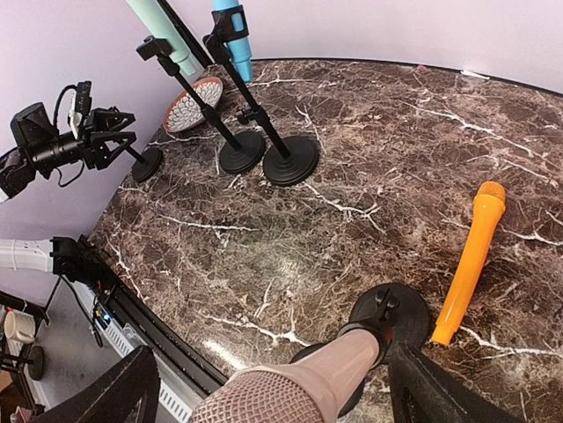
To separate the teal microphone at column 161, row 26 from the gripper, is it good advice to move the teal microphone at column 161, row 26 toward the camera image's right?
no
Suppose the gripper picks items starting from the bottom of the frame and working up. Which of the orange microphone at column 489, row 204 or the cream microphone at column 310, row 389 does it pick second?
the orange microphone
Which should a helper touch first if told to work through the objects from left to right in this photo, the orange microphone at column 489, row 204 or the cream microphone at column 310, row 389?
the cream microphone
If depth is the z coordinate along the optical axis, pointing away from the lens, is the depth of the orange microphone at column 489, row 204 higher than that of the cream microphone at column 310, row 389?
yes
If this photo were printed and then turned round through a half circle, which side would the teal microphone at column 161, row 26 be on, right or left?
right
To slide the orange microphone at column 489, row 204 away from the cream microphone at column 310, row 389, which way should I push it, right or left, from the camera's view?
right
